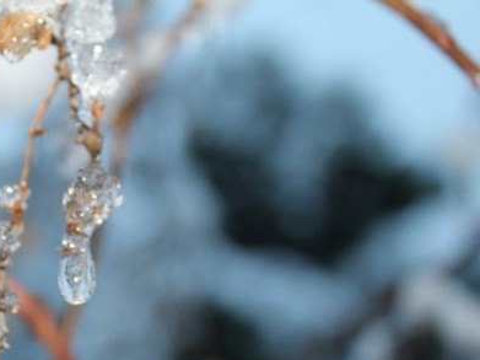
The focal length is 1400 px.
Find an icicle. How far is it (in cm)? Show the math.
Location: (82, 227)
Edges: (69, 302), (97, 162)
Size in the image = sqrt((97 - 69)**2 + (302 - 162)**2) = 143 px
Actual size ~ 1.7 cm
Depth = focal length * actual size / size in the image = 1400 * 1.7 / 143 = 16.6 cm
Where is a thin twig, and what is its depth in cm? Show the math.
Location: (37, 132)
Edges: (20, 184), (55, 76)
Size in the image = sqrt((55 - 20)**2 + (184 - 76)**2) = 114 px
Actual size ~ 1.4 cm
Depth = focal length * actual size / size in the image = 1400 * 1.4 / 114 = 17.2 cm
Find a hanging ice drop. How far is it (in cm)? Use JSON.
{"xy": [76, 274], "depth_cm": 16.8}
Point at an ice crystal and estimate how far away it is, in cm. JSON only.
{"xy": [91, 198], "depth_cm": 16.9}
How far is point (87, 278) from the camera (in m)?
0.168
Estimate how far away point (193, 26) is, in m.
0.267
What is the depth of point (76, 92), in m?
0.172
